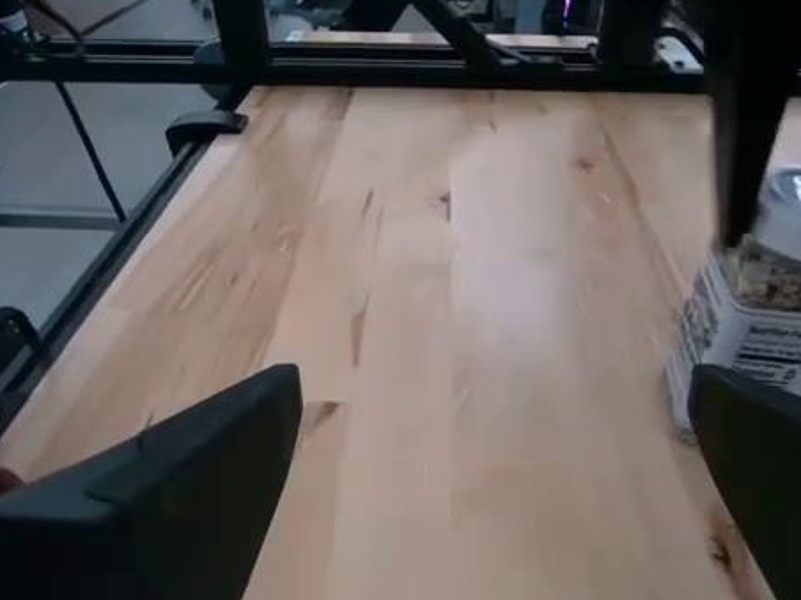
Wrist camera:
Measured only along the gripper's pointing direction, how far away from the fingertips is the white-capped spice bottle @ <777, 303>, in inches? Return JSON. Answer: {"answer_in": 3.1}
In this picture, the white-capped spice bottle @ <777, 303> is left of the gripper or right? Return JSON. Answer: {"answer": "right"}
